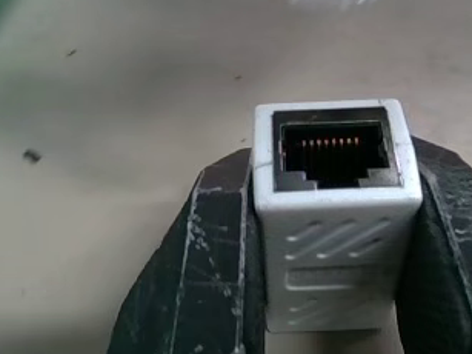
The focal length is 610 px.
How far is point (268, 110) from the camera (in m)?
0.087
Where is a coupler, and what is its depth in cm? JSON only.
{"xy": [332, 205], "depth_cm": 7.5}
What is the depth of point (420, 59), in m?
0.137
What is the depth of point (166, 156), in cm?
11.7
